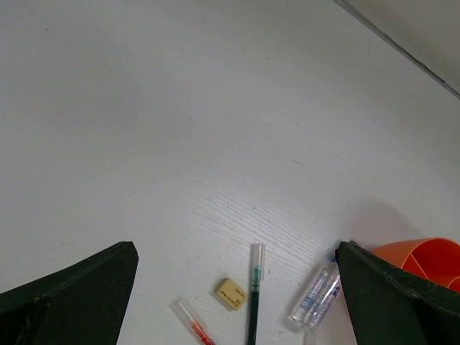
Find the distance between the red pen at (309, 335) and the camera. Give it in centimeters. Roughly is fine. 41 centimeters
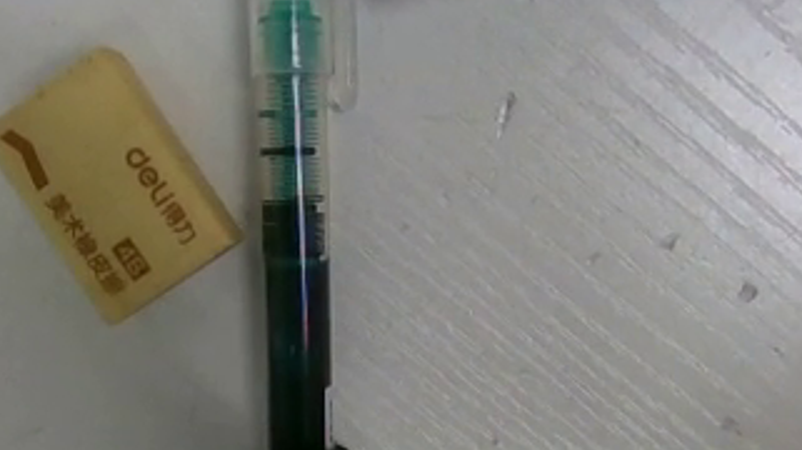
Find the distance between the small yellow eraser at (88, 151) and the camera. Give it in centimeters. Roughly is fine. 13 centimeters
